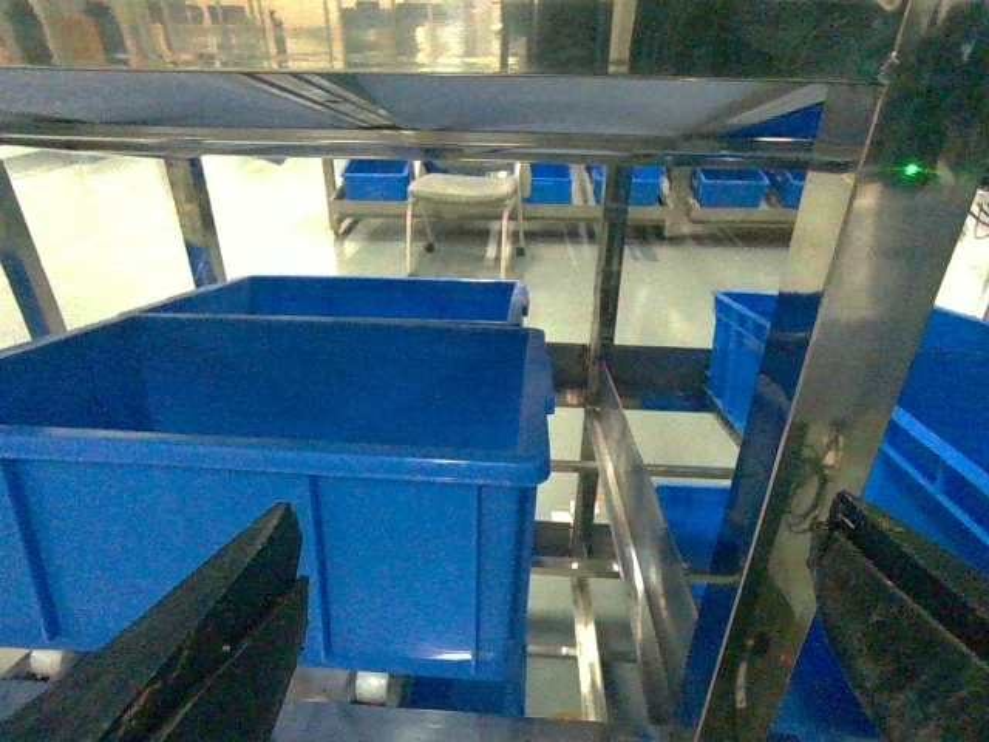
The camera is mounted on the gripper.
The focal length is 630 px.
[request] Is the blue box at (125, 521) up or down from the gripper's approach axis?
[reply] Down.
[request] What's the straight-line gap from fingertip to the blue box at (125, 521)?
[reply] 0.388 metres.
